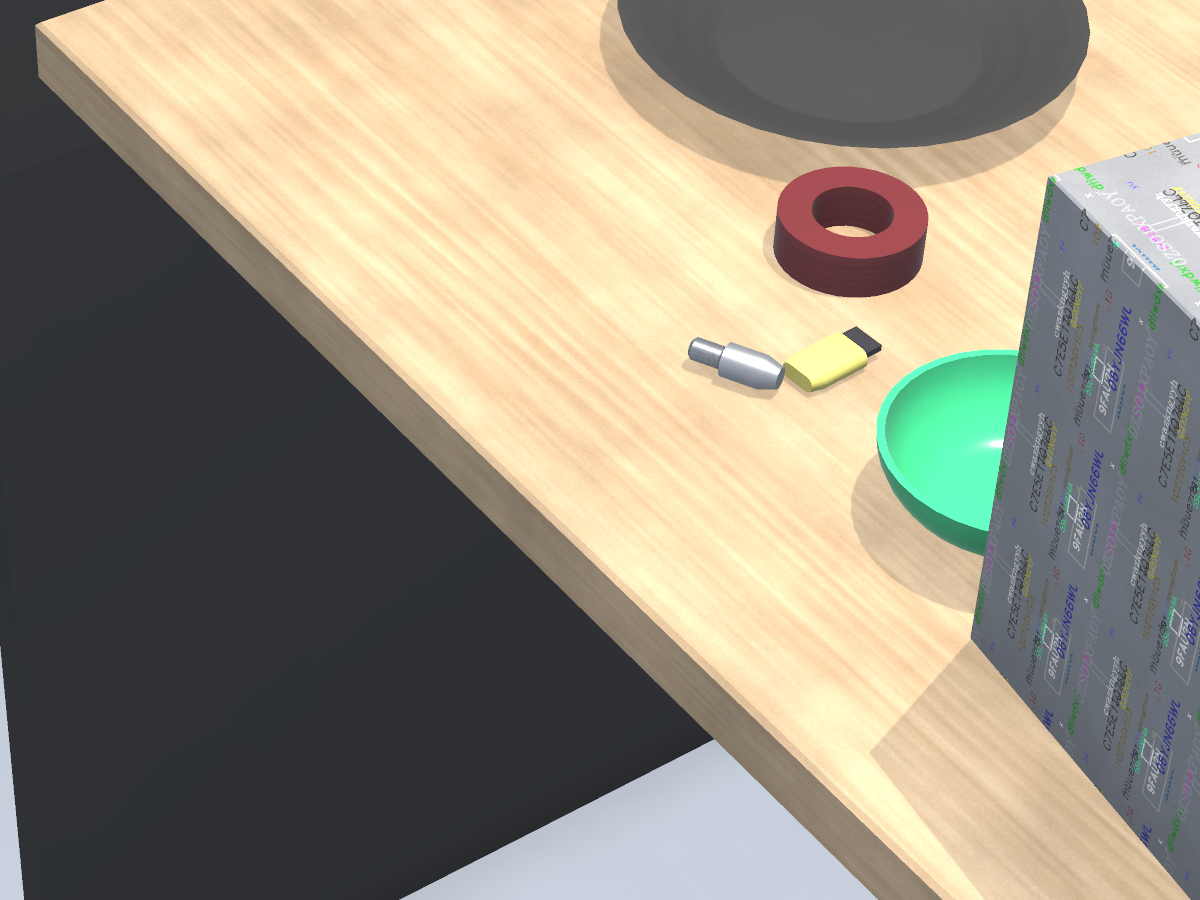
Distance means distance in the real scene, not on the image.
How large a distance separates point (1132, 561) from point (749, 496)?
0.196 m

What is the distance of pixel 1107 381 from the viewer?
102.8 cm

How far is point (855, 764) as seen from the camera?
3.634 feet

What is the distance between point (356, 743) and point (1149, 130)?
70.0cm

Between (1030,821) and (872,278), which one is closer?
(1030,821)

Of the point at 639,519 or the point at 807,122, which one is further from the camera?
the point at 807,122

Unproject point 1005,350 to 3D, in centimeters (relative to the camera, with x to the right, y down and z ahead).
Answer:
(14.6, -3.6, 122.2)

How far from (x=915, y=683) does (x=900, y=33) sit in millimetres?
382

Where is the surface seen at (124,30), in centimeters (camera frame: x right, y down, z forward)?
(-19.7, -17.4, 140.3)

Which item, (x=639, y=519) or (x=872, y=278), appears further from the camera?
(x=872, y=278)

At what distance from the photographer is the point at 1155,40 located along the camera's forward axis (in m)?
1.435

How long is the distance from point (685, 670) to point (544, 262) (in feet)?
0.706

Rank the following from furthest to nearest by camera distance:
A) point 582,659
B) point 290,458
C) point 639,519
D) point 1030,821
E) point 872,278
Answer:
point 582,659, point 290,458, point 872,278, point 639,519, point 1030,821

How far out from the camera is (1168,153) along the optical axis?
1.037 meters

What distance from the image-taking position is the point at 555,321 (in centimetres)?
127.3

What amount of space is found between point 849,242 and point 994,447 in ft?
0.365

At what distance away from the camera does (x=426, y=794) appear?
6.485 ft

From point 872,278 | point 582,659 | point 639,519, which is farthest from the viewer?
point 582,659

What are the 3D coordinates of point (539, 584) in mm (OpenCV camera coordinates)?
(-34, 76, 1928)

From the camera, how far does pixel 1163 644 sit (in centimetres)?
104.1

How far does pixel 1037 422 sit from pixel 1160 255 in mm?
93

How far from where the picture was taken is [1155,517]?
1.025 meters

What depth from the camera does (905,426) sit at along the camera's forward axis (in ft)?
3.968
